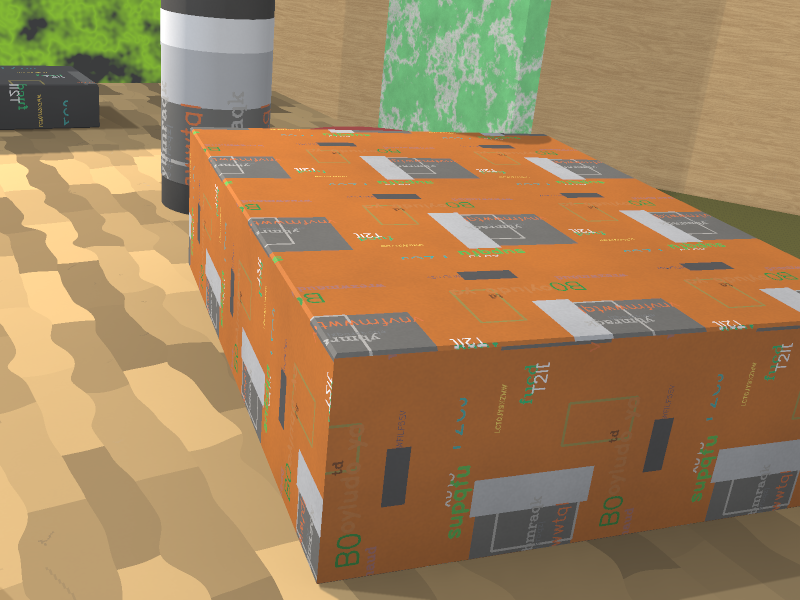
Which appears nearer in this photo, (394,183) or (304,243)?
(304,243)

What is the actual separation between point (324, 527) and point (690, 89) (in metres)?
3.189

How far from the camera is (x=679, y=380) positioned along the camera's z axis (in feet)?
0.729

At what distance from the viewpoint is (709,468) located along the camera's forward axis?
0.239 metres

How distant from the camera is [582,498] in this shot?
0.744 ft

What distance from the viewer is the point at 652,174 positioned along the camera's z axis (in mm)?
3265

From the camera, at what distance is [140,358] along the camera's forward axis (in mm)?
303

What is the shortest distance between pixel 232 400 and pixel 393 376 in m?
0.105

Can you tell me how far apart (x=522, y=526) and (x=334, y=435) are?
0.060 metres

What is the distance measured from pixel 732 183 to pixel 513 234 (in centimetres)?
313.2

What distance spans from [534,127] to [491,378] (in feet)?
10.748

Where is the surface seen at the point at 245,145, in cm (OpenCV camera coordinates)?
(-5.8, -5.8, 34.2)

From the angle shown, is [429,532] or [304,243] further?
[304,243]

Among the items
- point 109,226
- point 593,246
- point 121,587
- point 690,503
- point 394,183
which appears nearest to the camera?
point 121,587

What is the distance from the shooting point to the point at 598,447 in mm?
222

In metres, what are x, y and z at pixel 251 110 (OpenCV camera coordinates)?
(-0.071, -0.091, 0.435)

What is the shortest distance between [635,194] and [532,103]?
6.204 feet

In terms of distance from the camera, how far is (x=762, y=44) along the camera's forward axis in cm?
299.5

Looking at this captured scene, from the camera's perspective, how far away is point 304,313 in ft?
0.679

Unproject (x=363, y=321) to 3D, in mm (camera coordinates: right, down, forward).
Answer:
(-8, 5, 203)

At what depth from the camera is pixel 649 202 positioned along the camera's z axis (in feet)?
1.060

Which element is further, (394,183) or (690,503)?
(394,183)

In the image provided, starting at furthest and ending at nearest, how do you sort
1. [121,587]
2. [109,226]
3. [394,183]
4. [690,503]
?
1. [109,226]
2. [394,183]
3. [690,503]
4. [121,587]
